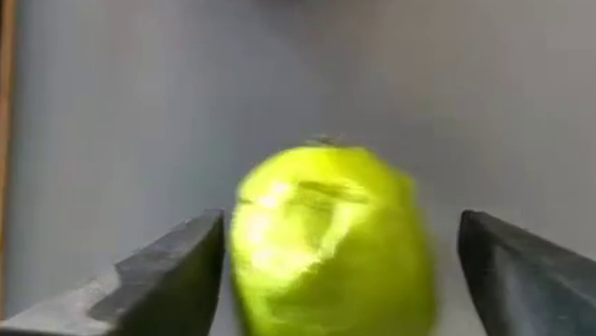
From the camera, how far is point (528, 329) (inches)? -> 3.1
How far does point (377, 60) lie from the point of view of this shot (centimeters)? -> 12.7
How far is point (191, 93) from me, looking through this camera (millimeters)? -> 133
